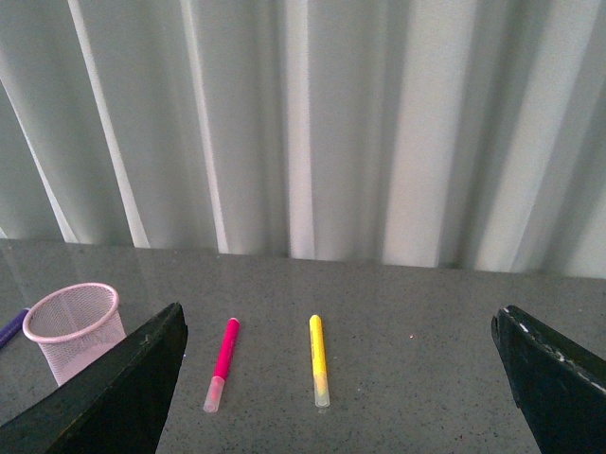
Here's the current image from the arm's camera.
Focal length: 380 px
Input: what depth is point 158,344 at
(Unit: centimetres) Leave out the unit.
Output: 8.3
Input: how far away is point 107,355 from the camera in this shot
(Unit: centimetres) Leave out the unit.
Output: 7.7
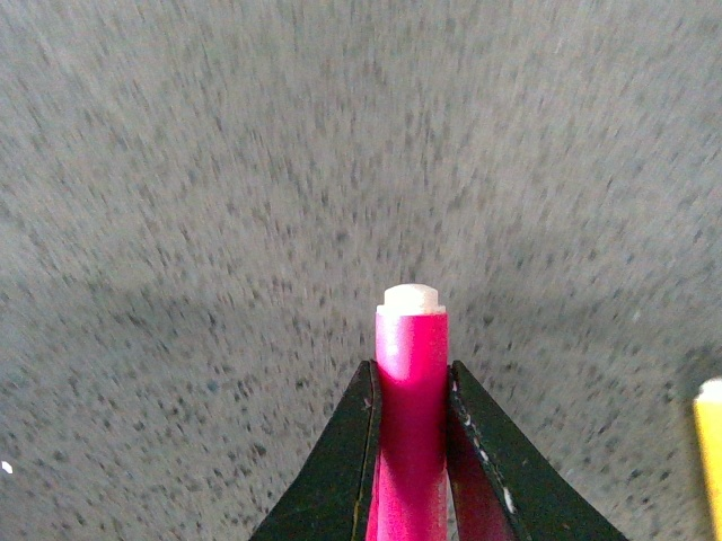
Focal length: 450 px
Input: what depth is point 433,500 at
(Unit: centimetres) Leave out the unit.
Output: 8.6
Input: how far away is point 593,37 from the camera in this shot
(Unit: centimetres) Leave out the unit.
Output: 15.5
